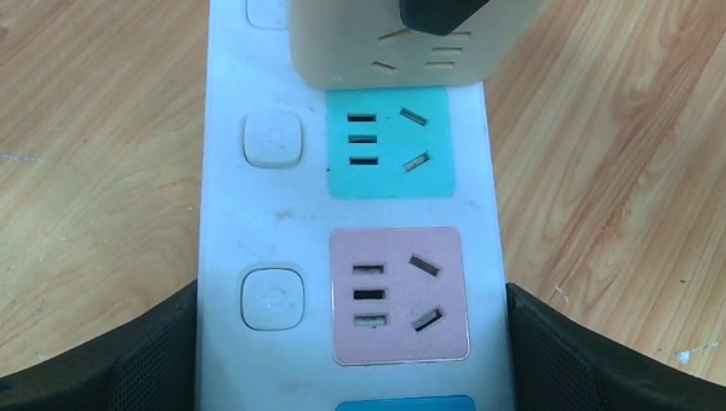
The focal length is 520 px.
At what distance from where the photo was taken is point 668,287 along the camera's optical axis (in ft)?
0.555

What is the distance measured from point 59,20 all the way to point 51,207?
66 mm

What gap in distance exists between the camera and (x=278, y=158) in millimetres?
137

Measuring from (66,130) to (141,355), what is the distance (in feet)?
0.333

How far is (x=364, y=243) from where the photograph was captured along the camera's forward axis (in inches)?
5.21

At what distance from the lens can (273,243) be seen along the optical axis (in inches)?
5.15

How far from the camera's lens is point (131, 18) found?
0.590ft

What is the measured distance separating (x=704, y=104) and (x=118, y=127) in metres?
0.206

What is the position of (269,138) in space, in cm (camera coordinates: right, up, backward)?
(-2.5, 1.7, -13.9)

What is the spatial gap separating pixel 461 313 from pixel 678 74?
137 mm

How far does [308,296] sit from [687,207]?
137mm

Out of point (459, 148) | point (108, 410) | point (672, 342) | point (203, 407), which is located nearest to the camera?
point (108, 410)

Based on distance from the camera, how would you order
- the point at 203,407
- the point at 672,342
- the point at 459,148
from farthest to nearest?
1. the point at 672,342
2. the point at 459,148
3. the point at 203,407

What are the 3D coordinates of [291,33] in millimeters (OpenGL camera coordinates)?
(-18, 43, -132)

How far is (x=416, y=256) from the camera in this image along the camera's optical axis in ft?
0.434

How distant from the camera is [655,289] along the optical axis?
0.553 feet

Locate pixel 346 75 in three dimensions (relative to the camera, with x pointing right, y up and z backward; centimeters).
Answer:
(-0.4, 3.3, -13.6)

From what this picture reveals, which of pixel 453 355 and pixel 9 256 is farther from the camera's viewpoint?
pixel 9 256

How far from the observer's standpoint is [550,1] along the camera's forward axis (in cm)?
19.9

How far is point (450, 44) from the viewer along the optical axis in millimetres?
125

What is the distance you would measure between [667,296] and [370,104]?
11.5cm

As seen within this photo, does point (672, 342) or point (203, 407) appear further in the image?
point (672, 342)

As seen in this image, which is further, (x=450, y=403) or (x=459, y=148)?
(x=459, y=148)
